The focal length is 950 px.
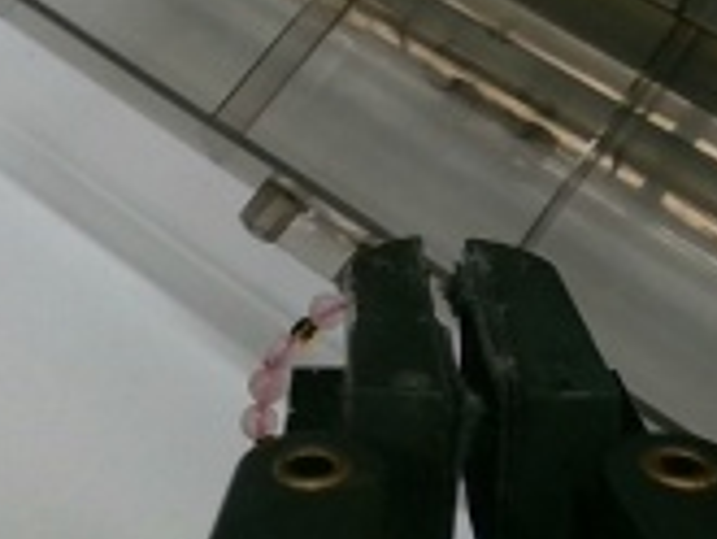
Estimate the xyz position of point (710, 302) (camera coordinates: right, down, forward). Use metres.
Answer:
(0.089, 0.008, 0.239)

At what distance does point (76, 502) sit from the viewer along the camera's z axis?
8.97 inches

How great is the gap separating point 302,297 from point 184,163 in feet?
0.169

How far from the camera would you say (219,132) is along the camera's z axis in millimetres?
196

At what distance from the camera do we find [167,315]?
0.801 ft

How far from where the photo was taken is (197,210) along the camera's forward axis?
25.4cm

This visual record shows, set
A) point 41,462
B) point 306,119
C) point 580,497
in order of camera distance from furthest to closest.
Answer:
point 306,119 > point 41,462 > point 580,497

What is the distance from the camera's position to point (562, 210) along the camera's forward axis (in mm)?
249

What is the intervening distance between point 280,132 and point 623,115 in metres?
0.093

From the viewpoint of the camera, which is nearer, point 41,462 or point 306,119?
point 41,462

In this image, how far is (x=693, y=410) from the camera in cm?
23.0

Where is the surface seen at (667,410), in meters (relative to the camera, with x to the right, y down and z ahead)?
(0.075, 0.034, 0.229)

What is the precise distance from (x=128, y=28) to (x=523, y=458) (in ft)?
0.761

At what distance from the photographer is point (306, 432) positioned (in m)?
0.075

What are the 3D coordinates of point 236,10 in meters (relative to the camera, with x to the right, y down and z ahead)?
(-0.036, -0.076, 0.277)

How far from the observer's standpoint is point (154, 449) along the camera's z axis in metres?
0.232

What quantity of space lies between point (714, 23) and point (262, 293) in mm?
126

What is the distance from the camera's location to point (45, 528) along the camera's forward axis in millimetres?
226

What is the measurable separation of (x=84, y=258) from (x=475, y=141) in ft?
0.360

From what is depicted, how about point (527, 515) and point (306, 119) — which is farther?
point (306, 119)

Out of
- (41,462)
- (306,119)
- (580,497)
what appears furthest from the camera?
(306,119)

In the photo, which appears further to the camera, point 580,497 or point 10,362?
point 10,362

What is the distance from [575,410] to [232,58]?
8.47 inches
